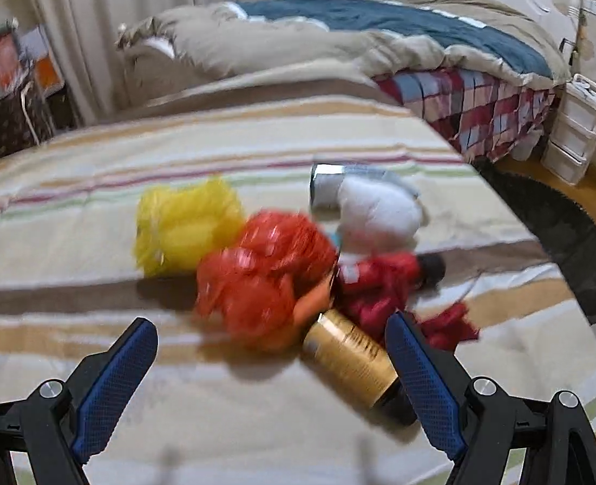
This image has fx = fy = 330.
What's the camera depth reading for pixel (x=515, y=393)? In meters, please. 0.140
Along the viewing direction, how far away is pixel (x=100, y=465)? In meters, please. 0.113
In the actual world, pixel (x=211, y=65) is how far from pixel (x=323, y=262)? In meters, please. 0.528
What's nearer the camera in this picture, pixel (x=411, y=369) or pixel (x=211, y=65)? pixel (x=411, y=369)
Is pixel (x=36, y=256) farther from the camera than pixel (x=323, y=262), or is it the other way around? pixel (x=36, y=256)
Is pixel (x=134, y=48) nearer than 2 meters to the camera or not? yes
